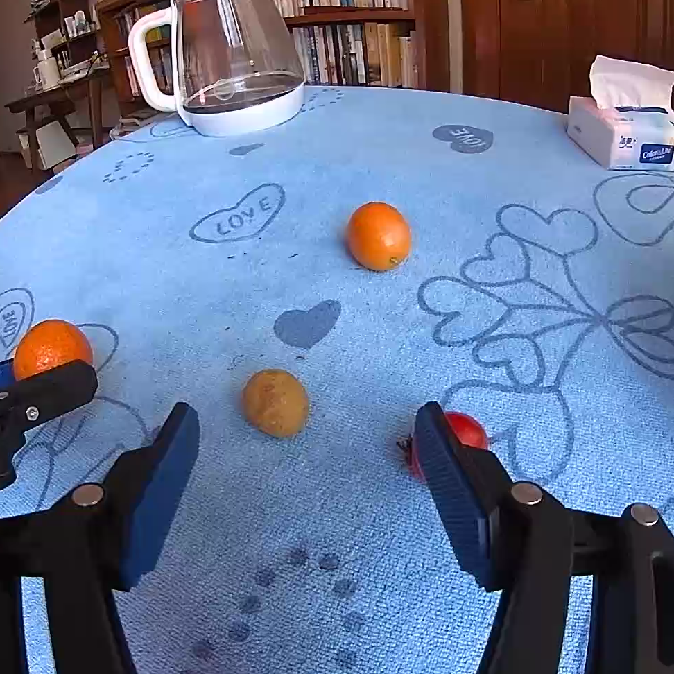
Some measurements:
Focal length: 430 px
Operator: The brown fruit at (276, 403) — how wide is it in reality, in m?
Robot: About 0.029m
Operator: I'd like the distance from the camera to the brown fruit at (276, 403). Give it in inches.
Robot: About 6.4in
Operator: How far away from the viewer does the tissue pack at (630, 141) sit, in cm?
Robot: About 28.5cm
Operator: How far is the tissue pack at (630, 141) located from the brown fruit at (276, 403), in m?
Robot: About 0.384m
